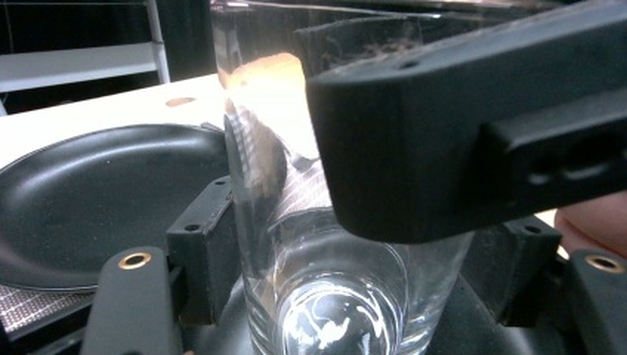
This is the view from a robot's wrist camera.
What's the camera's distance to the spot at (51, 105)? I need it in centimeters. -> Approximately 172.2 cm.
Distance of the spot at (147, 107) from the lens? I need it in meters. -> Approximately 0.440 m.
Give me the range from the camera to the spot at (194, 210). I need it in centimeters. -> Approximately 7.9 cm.
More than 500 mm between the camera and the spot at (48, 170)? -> No.
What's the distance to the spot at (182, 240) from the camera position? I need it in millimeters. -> Approximately 70 mm.
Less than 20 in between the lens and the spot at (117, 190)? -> Yes.
